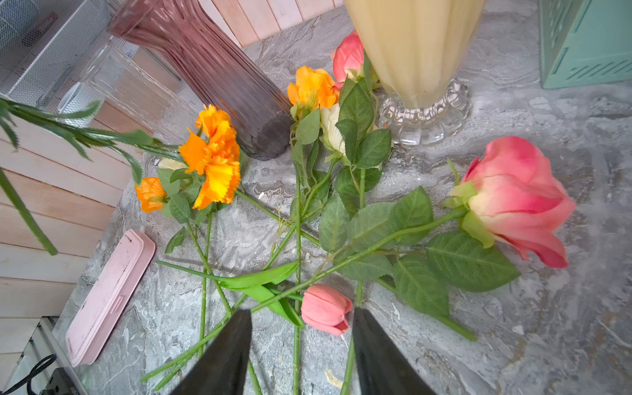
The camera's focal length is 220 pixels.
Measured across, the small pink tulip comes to 4.2 centimetres.
